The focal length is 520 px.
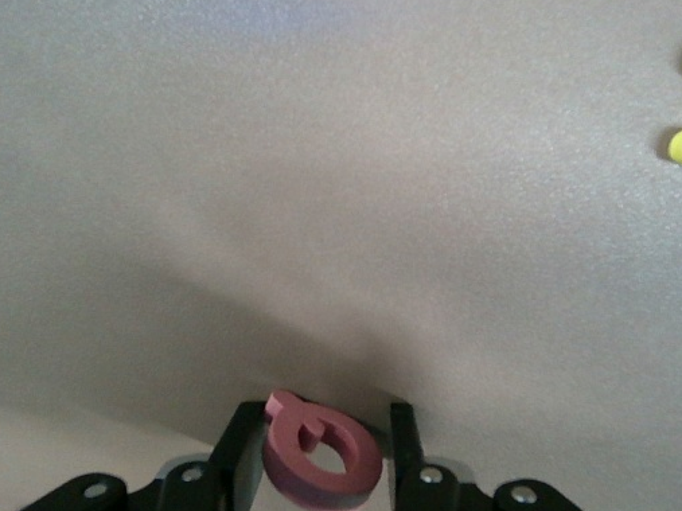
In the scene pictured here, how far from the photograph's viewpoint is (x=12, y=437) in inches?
6.41

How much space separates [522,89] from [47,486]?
18.4 cm

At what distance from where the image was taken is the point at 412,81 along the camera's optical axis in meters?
0.127

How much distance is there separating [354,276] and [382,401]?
0.040 metres

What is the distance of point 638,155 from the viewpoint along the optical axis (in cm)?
13.0

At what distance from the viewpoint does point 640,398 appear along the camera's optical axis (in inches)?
5.92

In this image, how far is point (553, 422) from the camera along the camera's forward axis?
154mm

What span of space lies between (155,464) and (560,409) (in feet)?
0.410

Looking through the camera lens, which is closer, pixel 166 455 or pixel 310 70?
pixel 310 70

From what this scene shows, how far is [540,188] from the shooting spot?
134 mm

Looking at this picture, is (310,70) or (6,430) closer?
(310,70)

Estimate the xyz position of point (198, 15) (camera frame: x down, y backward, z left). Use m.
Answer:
(-0.058, -0.125, 0.034)

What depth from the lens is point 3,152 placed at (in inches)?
5.38

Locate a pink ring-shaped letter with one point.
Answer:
(323,460)

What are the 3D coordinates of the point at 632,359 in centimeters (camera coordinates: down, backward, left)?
(3.0, -14.7, -8.4)

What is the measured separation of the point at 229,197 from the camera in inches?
5.43

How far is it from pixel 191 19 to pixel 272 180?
4.3cm
